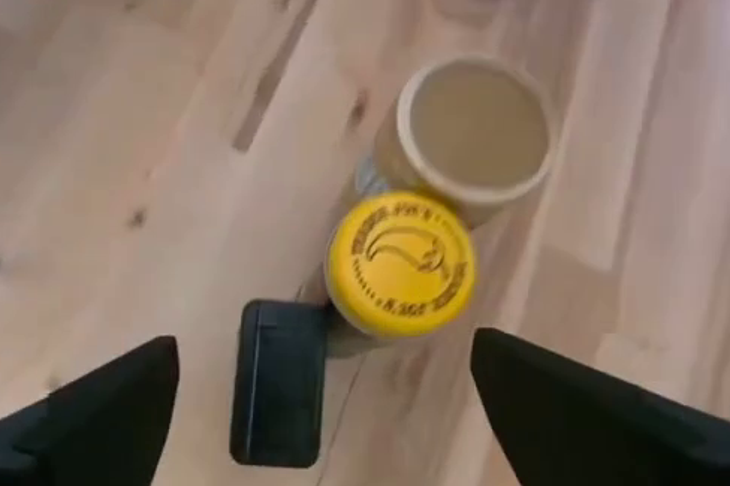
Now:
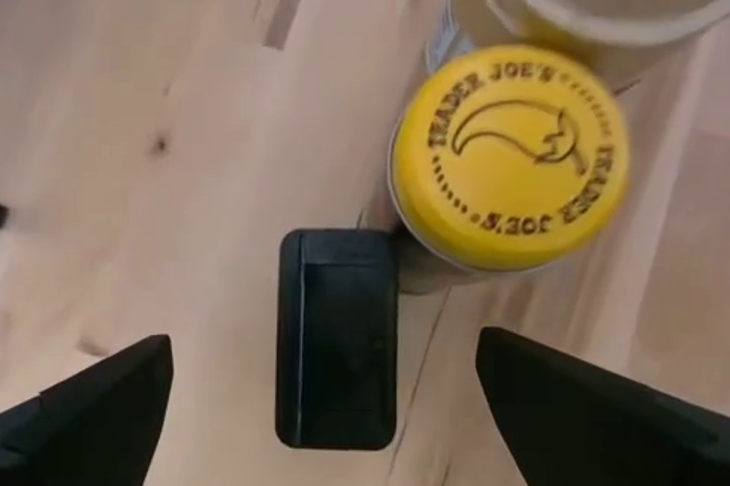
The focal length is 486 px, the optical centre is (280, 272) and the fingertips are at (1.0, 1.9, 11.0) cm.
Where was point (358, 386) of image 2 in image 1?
[294, 420]
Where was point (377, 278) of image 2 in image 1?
[311, 340]
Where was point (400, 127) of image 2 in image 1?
[334, 236]
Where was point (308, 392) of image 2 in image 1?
[257, 422]
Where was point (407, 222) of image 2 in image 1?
[334, 300]
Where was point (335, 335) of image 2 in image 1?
[279, 381]
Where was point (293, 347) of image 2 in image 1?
[248, 386]
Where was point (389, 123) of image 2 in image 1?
[325, 225]
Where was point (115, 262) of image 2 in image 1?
[89, 313]
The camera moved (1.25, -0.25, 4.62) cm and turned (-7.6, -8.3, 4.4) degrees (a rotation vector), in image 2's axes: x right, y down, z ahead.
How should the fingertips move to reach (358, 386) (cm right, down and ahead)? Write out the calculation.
In image 1: (294, 420)
Lens distortion: small
Without the rotation = (294, 420) rotated by (7.6, 8.3, -4.4) degrees = (373, 349)
Parallax in y = 349 - 386 = -37 px
Pixels from centre = 349 - 272 = 77 px
Depth = (focal length × move down - pixels from centre × move ahead) / parallax = (486 × (-0.25) - 77 × 4.62) / (-37) = (-121.5 - 355.74) / (-37) = -477.24 / (-37) = 12.9 cm
Right of the camera = (x - centre x) × depth / focal length = (358 - 280) × 12.9 / 486 = 2.1 cm
Down from the camera = (y - centre y) × depth / focal length = (386 - 272) × 12.9 / 486 = 3.0 cm
From the fingertips = (right, down, depth) - fingertips = (2.1, 3.0, 12.9) - (1.0, 1.9, 11.0) = (1.1, 1.1, 1.9) cm
Would closing now pinch that exact spot? maybe
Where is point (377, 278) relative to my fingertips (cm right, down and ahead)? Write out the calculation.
In image 1: (311, 340)
Lens distortion: small
Without the rotation = (311, 340) rotated by (7.6, 8.3, -4.4) degrees = (385, 270)
Parallax in x = 385 - 377 = 8 px, too small to triangulate
Depth by eye ≈ 12.5 cm
Right of the camera = (x - centre x) × depth / focal length = (377 - 280) × 12.5 / 486 = 2.5 cm
Down from the camera = (y - centre y) × depth / focal length = (278 - 272) × 12.5 / 486 = 0.2 cm
From the fingertips = (right, down, depth) - fingertips = (2.5, 0.2, 12.5) - (1.0, 1.9, 11.0) = (1.5, -1.7, 1.5) cm
Would closing now pinch that exact spot? no
